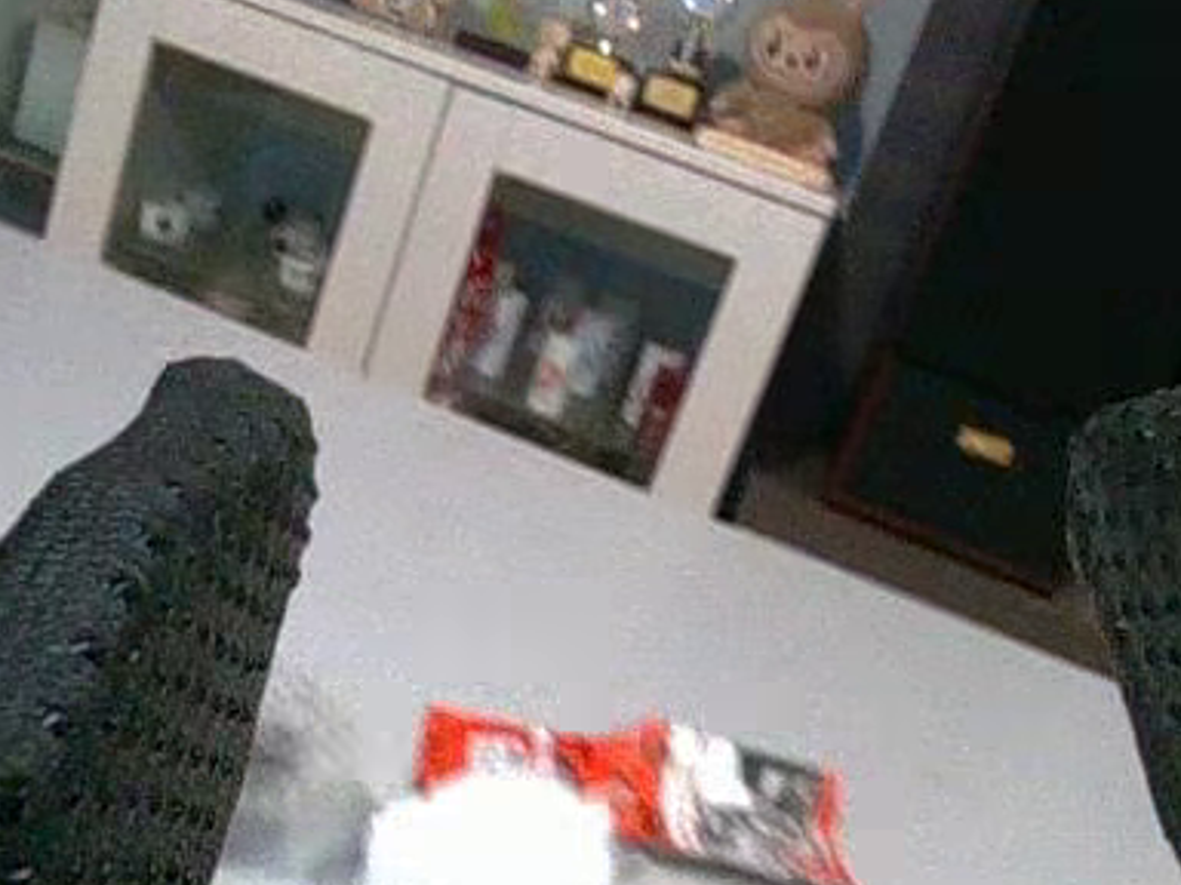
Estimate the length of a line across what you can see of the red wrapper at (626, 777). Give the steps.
Real size ≈ 15.3 cm
Opposite edges: (425, 722), (837, 835)
Size in pixels = √((837 - 425)² + (835 - 722)²) = 427 px
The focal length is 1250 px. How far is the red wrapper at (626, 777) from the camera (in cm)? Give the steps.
Distance from the camera = focal length × real size / size in pixels = 1250 × 15.3 / 427 = 44.8 cm
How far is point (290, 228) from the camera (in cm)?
130.9
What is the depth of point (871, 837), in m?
0.46
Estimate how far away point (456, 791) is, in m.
0.35
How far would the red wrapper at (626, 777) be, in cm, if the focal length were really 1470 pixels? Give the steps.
Distance from the camera = focal length × real size / size in pixels = 1470 × 15.3 / 427 = 52.7 cm
